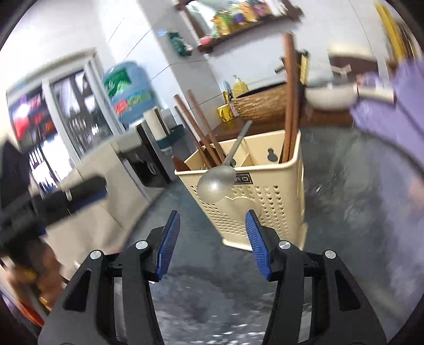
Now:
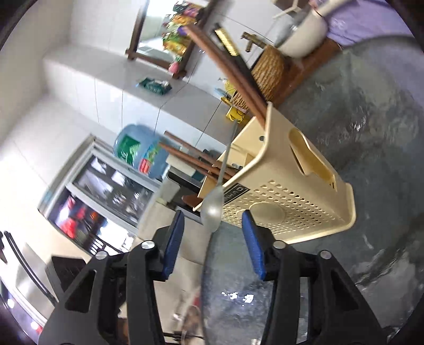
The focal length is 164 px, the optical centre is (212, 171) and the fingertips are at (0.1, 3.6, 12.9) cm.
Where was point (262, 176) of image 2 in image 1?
[273, 179]
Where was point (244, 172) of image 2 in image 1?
[262, 168]
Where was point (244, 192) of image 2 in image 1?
[245, 183]
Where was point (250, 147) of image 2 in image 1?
[254, 151]
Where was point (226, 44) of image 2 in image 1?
[302, 71]
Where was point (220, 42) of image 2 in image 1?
[298, 63]
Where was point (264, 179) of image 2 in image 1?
[273, 182]
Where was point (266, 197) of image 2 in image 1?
[259, 196]
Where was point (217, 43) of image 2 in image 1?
[295, 63]
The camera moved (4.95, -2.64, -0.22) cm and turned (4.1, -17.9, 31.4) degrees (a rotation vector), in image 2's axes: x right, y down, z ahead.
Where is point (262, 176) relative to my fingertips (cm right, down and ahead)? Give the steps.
In image 1: (273, 179)
Lens distortion: small
Corrected for the turn = (273, 179) rotated by (-4.1, 17.9, -31.4) degrees = (336, 138)
Shift in x = 336 - 262 = 74 px
Pixels from centre = 336 - 212 = 124 px
Depth = (focal length · move right - pixels from centre · move ahead) / shift = (164 · 4.95 - 124 · (-0.22)) / 74 = (811.8 - (-27.28)) / 74 = 839.08 / 74 = 11.3 cm
Right of the camera ≈ 3.6 cm
Down from the camera ≈ 0.4 cm
From the fingertips = (right, down, depth) - fingertips = (3.6, 0.4, 11.3) - (0.1, 3.6, 12.9) = (3.5, -3.2, -1.6) cm
Between the fingers? no
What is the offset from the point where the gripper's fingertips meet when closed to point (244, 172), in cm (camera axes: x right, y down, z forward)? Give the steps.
In image 1: (262, 168)
Lens distortion: small
Corrected for the turn = (262, 168) rotated by (-4.1, 17.9, -31.4) degrees = (315, 135)
Shift in x = 315 - 244 = 71 px
Pixels from centre = 315 - 212 = 103 px
Depth = (focal length · move right - pixels from centre · move ahead) / shift = (164 · 4.95 - 103 · (-0.22)) / 71 = (811.8 - (-22.66)) / 71 = 834.46 / 71 = 11.8 cm
Right of the camera = (x - centre x) · depth / focal length = (244 - 212) · 11.8 / 164 = 2.3 cm
Down from the camera = (y - centre y) · depth / focal length = (172 - 171) · 11.8 / 164 = 0.1 cm
From the fingertips = (right, down, depth) - fingertips = (2.3, 0.1, 11.8) - (0.1, 3.6, 12.9) = (2.2, -3.5, -1.1) cm
Between the fingers? no
